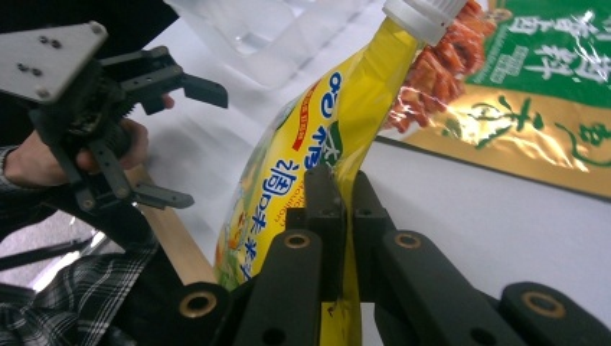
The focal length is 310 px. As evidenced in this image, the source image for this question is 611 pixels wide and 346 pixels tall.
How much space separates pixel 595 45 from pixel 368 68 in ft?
0.697

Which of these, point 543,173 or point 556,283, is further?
point 543,173

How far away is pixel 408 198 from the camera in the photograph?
21.5cm

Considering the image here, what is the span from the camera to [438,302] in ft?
0.170

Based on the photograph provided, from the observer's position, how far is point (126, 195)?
0.715 feet

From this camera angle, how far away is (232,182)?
0.282 meters

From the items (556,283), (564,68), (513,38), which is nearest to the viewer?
(556,283)

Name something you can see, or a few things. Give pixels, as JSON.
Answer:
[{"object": "film", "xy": [376, 94]}, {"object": "white cap", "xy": [424, 15]}]

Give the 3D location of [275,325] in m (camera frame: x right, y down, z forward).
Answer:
(-0.004, 0.024, 0.048)

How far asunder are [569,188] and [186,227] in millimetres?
277

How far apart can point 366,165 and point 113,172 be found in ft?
0.604

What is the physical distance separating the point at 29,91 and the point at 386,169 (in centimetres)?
22.8

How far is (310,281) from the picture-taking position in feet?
0.190

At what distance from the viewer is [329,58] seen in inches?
12.49

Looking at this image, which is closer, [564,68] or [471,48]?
[564,68]

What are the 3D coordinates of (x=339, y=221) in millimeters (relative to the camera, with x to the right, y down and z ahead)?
(8, 12, 77)

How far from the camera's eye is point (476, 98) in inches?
8.65

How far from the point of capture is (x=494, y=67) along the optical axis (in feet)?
0.740
